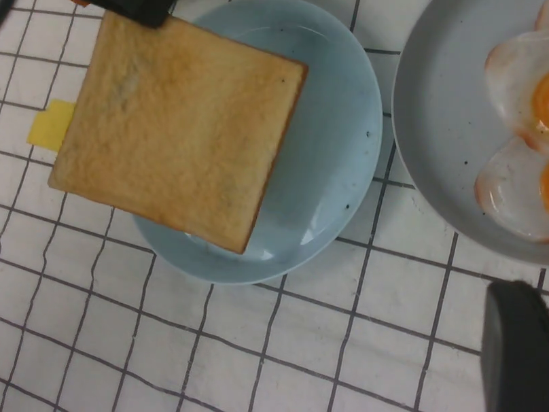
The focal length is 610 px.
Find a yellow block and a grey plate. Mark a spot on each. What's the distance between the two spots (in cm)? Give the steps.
Yellow block: at (50, 122), depth ≈ 44.2 cm
Grey plate: at (448, 127), depth ≈ 36.2 cm
Offset in the image plane ≈ 26.9 cm
Depth offset = 44.2 - 36.2 = 8.0 cm
Total distance = sqrt(offset in the image plane^2 + depth offset^2) = sqrt(26.9^2 + 8.0^2) = 28.1 cm
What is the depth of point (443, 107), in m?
0.365
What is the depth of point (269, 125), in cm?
35.7
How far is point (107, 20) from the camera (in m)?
0.363
